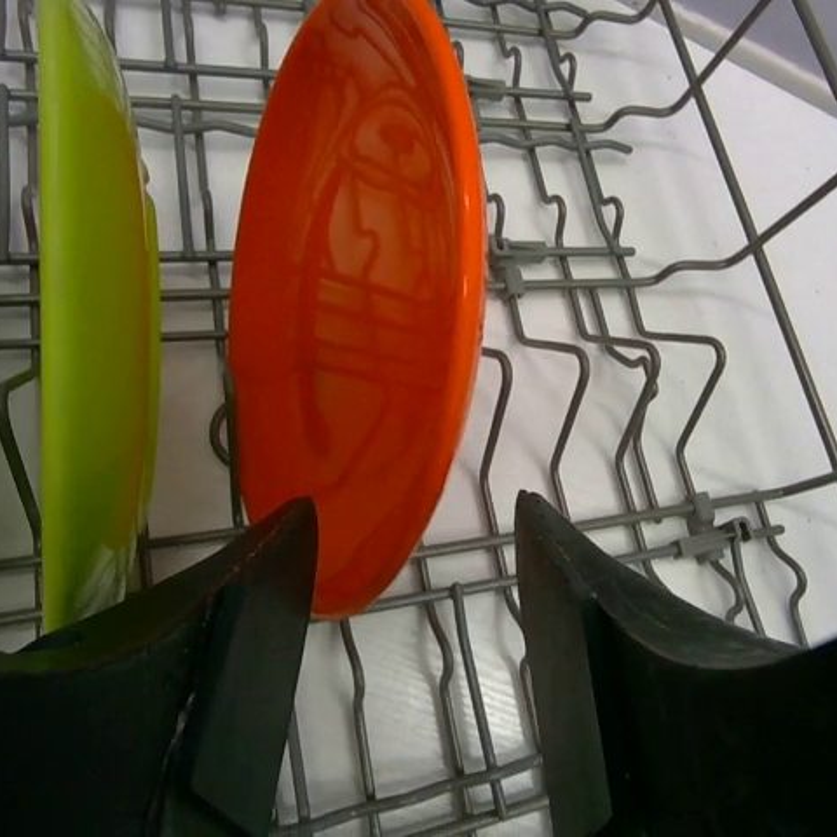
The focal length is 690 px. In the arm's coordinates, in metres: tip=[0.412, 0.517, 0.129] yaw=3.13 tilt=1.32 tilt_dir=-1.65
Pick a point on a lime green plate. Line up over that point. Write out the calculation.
Lime green plate: at (100, 283)
Going straight down, the gripper lands at: (414, 512)
Offset right in the image ~ -0.057 m
Offset up in the image ~ 0.014 m
Image right, in the arm's axes = (cos(yaw), sin(yaw)) = (cos(3.13), sin(3.13)) = (-1.000, 0.012)
Image up, in the arm's axes = (-sin(yaw), cos(yaw)) = (-0.012, -1.000)
Move = offset right * image right + offset up * image up = -0.057 * (-1.000, 0.012) + 0.014 * (-0.012, -1.000) = (0.057, -0.015) m
Target = tip + move = (0.412, 0.517) + (0.057, -0.015) = (0.469, 0.502) m
Length of the move = sqrt(0.057**2 + (-0.015)**2) = 0.059 m
Lined up to begin with (within 0.02 m)? 0.059 >= 0.02, so no
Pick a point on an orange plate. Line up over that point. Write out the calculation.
Orange plate: at (360, 248)
Going straight down, the gripper lands at: (414, 512)
Offset right in the image ~ -0.017 m
Offset up in the image ~ 0.057 m
Image right, in the arm's axes = (cos(yaw), sin(yaw)) = (cos(3.13), sin(3.13)) = (-1.000, 0.012)
Image up, in the arm's axes = (-sin(yaw), cos(yaw)) = (-0.012, -1.000)
Move = offset right * image right + offset up * image up = -0.017 * (-1.000, 0.012) + 0.057 * (-0.012, -1.000) = (0.016, -0.057) m
Target = tip + move = (0.412, 0.517) + (0.016, -0.057) = (0.428, 0.460) m
Length of the move = sqrt(0.016**2 + (-0.057)**2) = 0.059 m
Lined up to begin with (within 0.02 m)? 0.059 >= 0.02, so no
